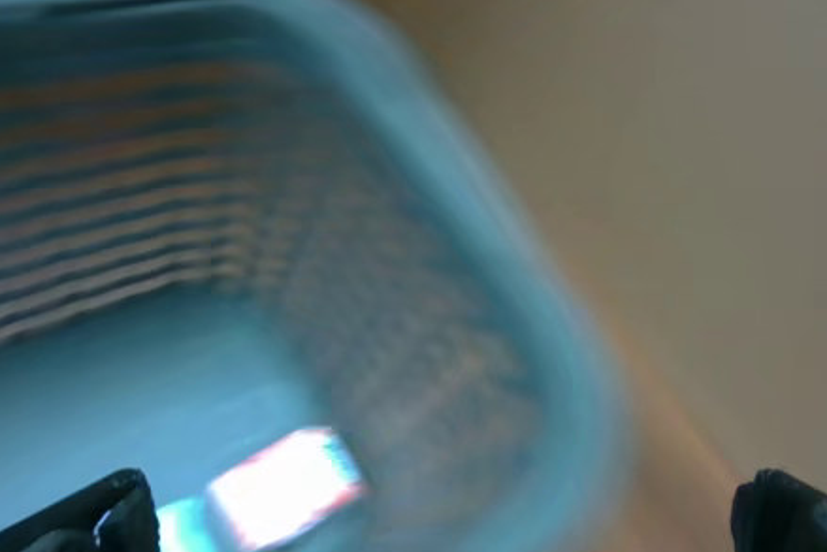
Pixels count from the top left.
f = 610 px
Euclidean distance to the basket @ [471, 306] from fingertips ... 20 cm
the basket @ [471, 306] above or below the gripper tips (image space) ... above
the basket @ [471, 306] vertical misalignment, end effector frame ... down 6 cm
